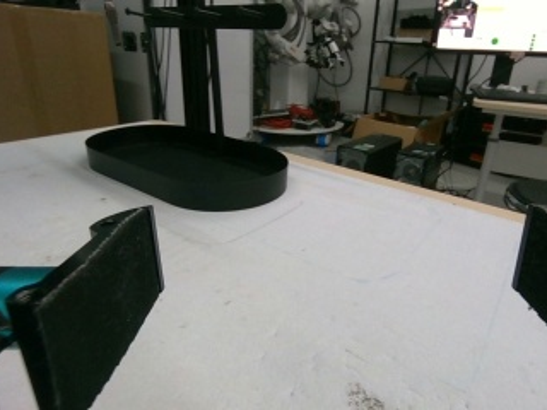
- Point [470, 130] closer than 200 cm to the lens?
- nope
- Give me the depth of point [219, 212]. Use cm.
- ~37.7 cm
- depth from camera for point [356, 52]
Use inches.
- ~126.4 in
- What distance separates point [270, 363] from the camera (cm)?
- ~20.4 cm
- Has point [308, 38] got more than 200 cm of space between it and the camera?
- yep
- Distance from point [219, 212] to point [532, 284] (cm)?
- ~31.5 cm
